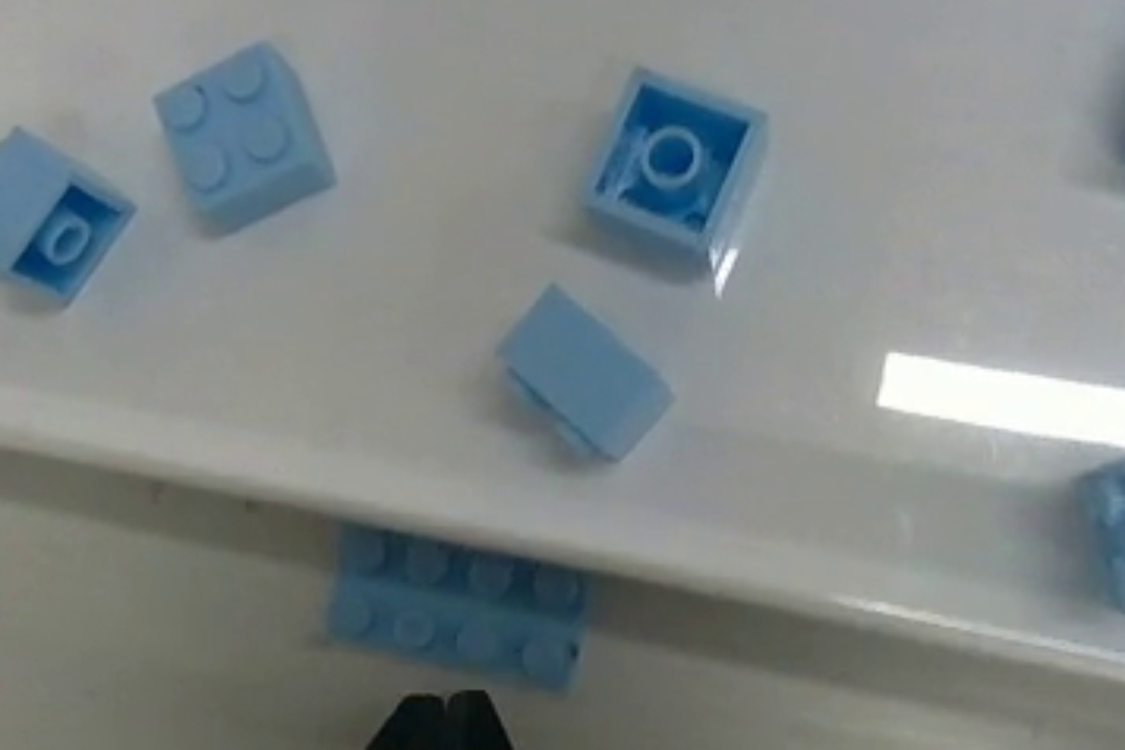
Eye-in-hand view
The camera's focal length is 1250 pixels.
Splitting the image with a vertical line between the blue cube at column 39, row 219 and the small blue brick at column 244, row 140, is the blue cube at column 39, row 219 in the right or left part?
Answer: left
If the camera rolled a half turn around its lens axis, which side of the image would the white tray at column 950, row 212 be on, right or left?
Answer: left
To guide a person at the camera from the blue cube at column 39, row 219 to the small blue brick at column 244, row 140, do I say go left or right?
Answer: right
